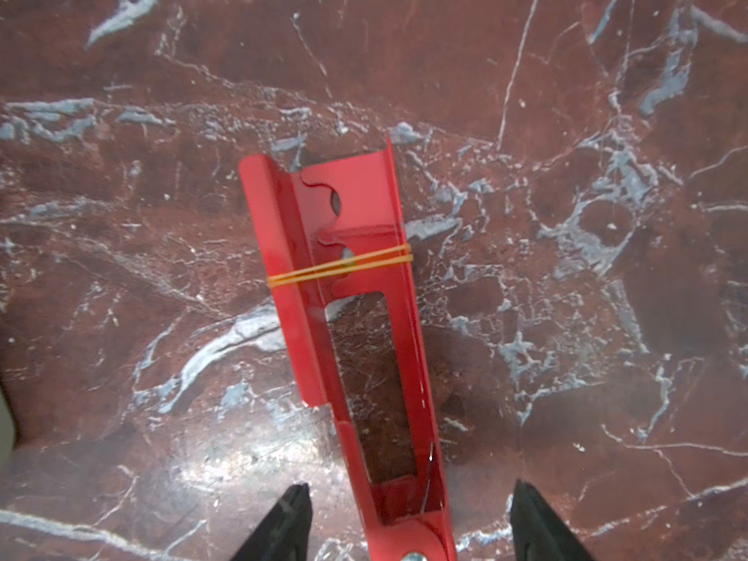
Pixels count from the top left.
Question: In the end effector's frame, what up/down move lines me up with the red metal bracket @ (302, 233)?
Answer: 2.2 inches up

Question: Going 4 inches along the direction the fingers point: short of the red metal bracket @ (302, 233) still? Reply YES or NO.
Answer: NO

